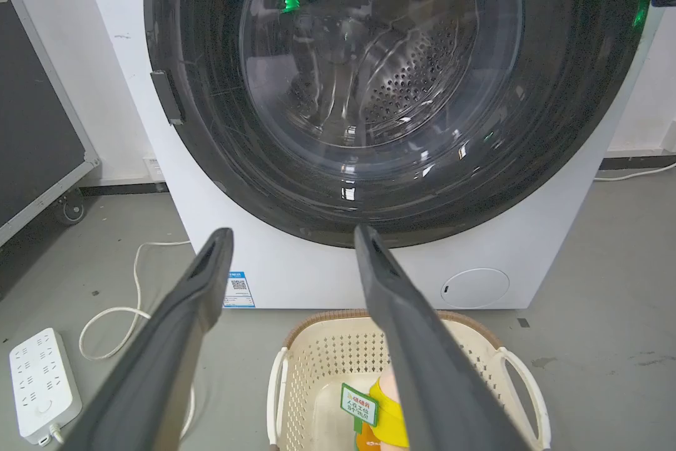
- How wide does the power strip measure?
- 114 millimeters
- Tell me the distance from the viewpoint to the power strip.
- 554 millimeters
